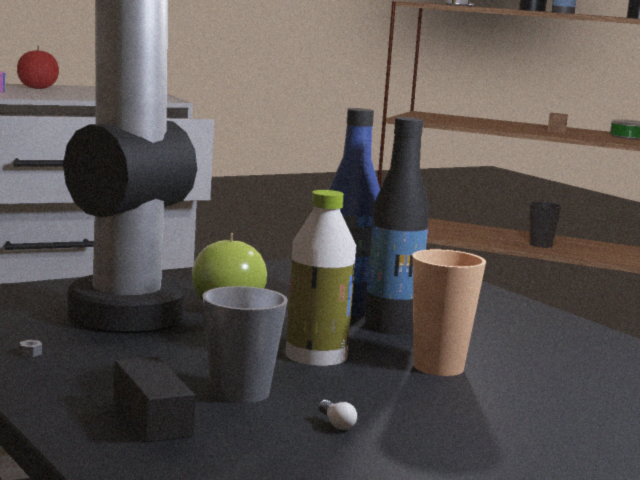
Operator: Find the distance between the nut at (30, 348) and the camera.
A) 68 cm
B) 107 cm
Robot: B
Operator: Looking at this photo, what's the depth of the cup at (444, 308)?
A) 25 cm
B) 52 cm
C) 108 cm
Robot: C
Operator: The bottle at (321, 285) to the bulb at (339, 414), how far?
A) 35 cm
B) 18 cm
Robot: B
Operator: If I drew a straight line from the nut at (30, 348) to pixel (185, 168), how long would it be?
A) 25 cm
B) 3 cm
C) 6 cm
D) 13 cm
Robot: A
